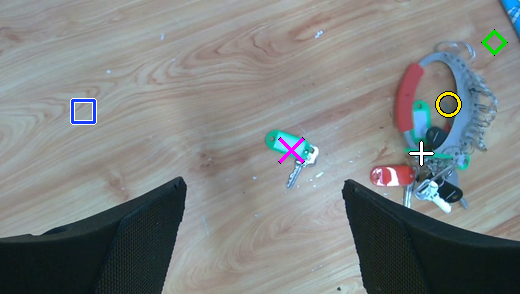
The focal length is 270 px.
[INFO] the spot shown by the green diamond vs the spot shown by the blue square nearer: The spot shown by the blue square.
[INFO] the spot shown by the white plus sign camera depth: 11 inches.
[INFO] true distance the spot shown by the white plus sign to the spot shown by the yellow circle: 3 inches.
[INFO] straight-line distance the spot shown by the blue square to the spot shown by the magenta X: 9 inches.
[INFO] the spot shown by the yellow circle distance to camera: 12 inches.
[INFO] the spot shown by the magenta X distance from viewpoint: 11 inches.
